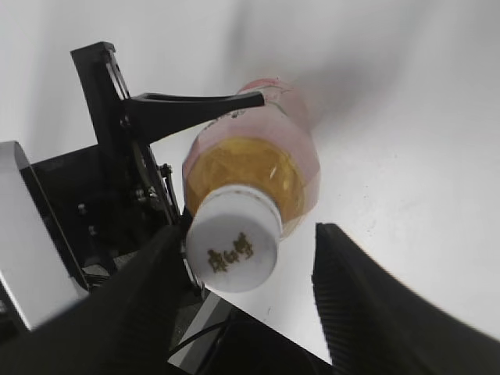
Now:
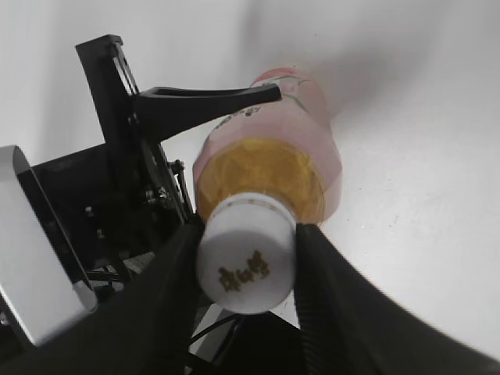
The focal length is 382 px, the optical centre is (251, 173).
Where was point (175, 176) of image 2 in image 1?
[163, 178]
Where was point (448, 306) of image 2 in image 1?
hidden
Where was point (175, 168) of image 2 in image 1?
[163, 171]
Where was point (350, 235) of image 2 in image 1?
hidden
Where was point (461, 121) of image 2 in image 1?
[433, 131]
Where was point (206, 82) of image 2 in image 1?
[193, 90]
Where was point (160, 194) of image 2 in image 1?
[150, 193]
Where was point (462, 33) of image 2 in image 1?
[434, 50]
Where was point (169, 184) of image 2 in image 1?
[158, 186]
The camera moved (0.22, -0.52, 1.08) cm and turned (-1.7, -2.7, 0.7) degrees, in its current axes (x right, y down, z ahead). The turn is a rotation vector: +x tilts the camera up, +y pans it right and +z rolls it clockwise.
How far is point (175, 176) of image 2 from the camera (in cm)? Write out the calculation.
In image 1: (163, 178)
Lens distortion: small
Corrected for the turn = (163, 178) rotated by (1.7, 2.7, -0.7) degrees = (182, 168)
Disparity in y = 168 - 176 = -8 px, too small to triangulate
Depth by eye ≈ 24.2 cm
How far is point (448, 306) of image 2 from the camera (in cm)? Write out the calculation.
In image 1: hidden, so can't triangulate
Depth by eye ≈ 29.8 cm
